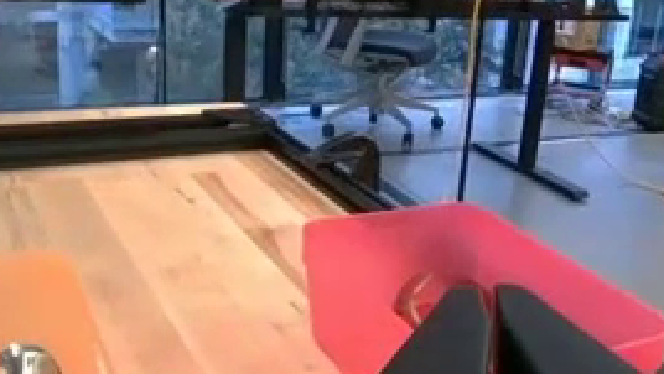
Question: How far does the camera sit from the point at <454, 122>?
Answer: 4.23 metres from the camera.

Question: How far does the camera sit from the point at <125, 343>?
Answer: 0.47 metres from the camera.

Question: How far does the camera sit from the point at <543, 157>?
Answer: 3.87 metres from the camera.

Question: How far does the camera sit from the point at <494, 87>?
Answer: 4.48 metres from the camera.

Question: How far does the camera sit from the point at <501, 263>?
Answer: 0.50 metres from the camera.

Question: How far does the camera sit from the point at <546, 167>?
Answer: 3.70 metres from the camera.

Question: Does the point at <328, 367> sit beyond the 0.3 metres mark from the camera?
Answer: Yes.

